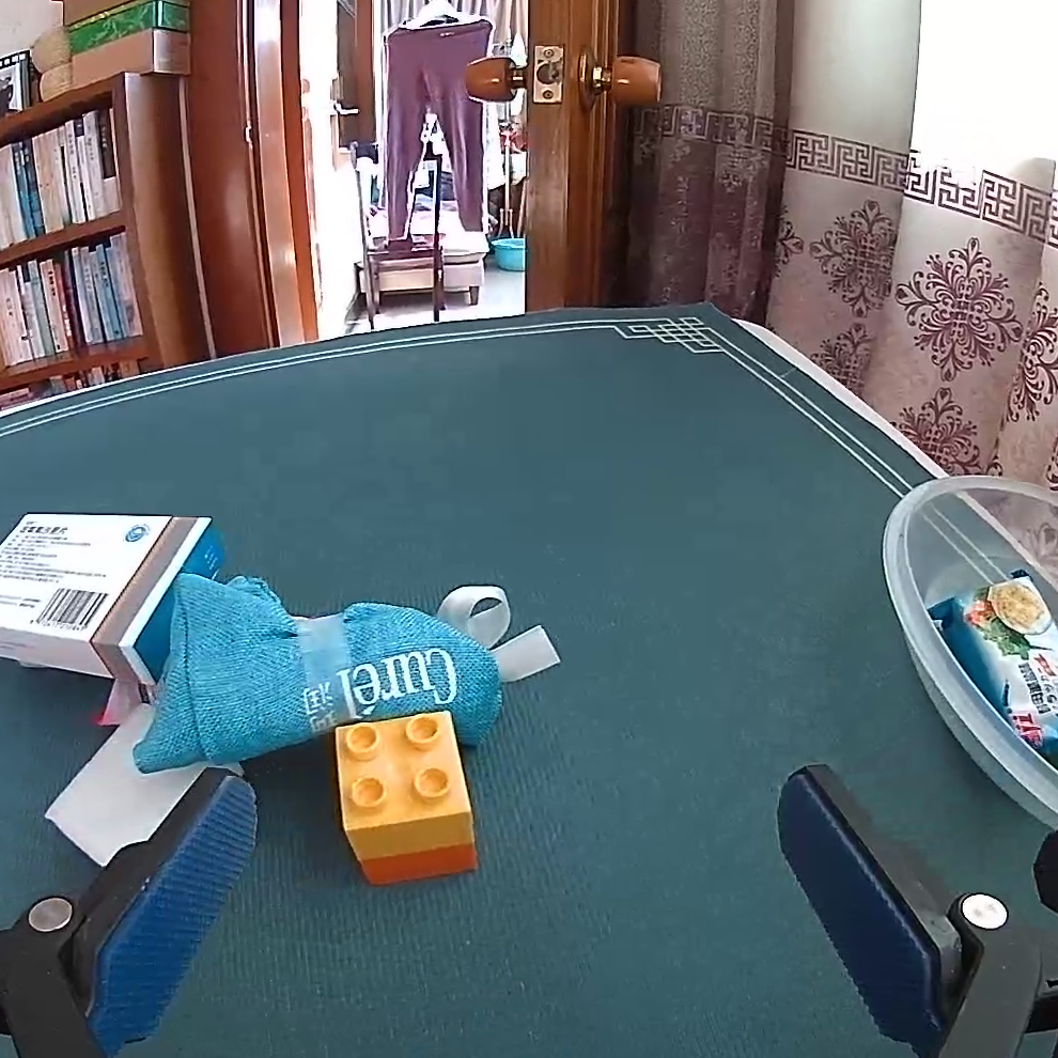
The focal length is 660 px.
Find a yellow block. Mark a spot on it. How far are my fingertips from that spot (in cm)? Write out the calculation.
Where the fingertips would meet: pixel (519, 755), depth ≈ 13.1 cm
Yellow block: pixel (403, 795), depth ≈ 15.4 cm
Forward = object depth − fingertip depth = 15.4 − 13.1 = 2.3 cm
Right of the fingertips ≈ -2.8 cm
Down from the fingertips ≈ 1.7 cm
Distance = √(forward² + right² + down²) = √(2.3² + (-2.8)² + 1.7²) = 4.0 cm
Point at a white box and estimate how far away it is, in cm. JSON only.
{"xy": [83, 603], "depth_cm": 18.4}
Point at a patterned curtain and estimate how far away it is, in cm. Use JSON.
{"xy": [1049, 344], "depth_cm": 36.2}
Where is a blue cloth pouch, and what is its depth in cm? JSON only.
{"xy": [323, 688], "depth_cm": 16.3}
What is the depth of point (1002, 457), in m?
0.44
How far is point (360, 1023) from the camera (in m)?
0.14
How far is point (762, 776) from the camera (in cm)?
20.0
